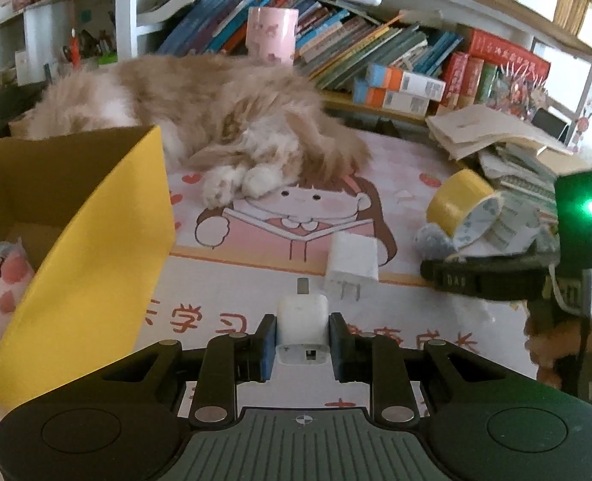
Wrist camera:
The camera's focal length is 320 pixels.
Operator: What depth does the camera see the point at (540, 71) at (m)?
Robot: Looks like 0.470 meters.
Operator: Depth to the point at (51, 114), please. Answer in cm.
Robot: The depth is 28.9 centimeters.
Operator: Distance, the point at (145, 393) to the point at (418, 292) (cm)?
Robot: About 26.2 centimeters.
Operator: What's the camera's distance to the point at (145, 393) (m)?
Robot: Maybe 0.063 meters.
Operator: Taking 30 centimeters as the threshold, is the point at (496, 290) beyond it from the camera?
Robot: No
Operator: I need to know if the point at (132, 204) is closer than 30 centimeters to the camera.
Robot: Yes
